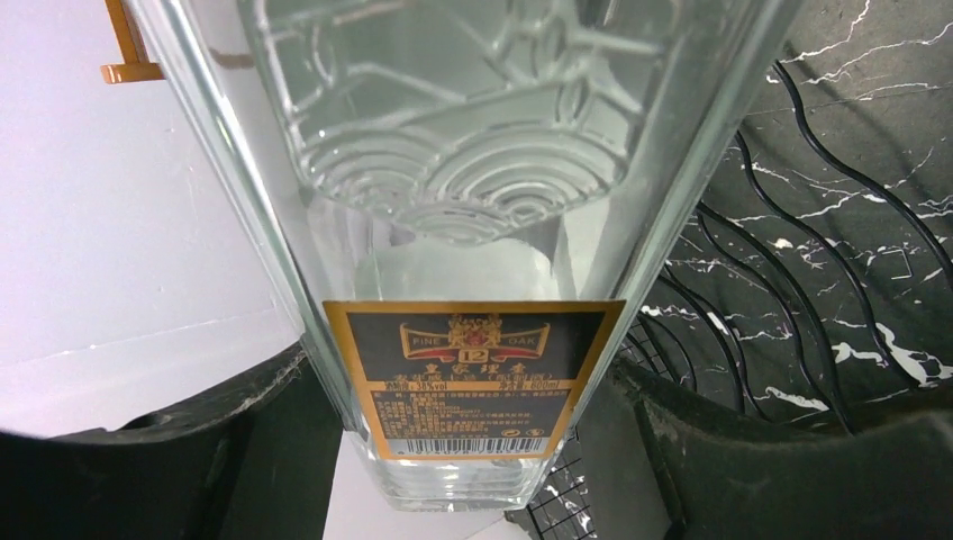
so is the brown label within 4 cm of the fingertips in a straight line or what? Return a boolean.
false
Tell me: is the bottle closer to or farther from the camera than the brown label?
closer
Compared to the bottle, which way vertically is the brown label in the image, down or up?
down
